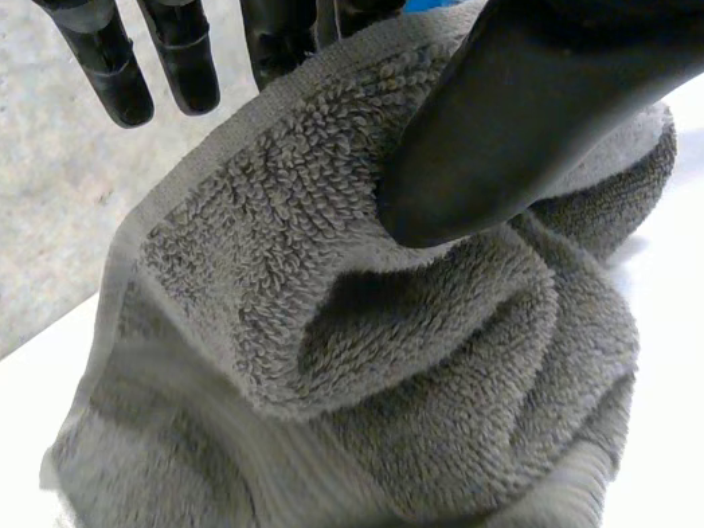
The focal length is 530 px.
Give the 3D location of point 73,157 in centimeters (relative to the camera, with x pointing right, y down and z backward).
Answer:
(-39.1, -14.9, -73.6)

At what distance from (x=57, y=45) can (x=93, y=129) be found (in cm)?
12.2

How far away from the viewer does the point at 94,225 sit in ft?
2.46

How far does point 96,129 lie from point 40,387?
0.43 meters

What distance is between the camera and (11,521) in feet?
1.03

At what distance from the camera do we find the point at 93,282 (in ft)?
2.41

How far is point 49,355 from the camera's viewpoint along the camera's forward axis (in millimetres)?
573

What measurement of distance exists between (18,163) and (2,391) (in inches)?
12.05

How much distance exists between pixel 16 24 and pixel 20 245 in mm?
296

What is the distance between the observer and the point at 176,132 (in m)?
0.89

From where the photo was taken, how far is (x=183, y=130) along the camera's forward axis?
35.58 inches

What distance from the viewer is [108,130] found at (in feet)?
2.58

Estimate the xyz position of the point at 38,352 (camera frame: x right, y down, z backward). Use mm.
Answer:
(-357, 101, -598)

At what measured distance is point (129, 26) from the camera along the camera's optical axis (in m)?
0.83

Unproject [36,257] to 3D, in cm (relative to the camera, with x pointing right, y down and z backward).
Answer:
(-40.7, -0.9, -67.8)

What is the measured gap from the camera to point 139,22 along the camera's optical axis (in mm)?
847
